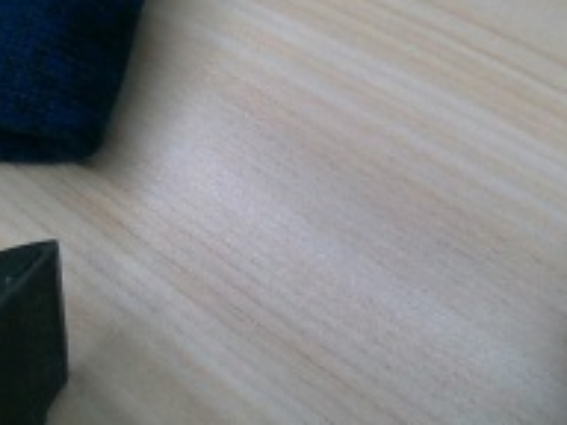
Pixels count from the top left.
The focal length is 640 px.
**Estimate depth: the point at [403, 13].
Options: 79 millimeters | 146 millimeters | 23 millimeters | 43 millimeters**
146 millimeters

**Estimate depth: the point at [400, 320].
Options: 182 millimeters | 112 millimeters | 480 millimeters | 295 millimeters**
112 millimeters

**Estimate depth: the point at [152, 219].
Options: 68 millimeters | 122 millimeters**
122 millimeters

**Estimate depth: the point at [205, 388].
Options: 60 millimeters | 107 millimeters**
107 millimeters

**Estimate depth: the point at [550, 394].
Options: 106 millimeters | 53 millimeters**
106 millimeters

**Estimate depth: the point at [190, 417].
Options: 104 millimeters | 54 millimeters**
104 millimeters

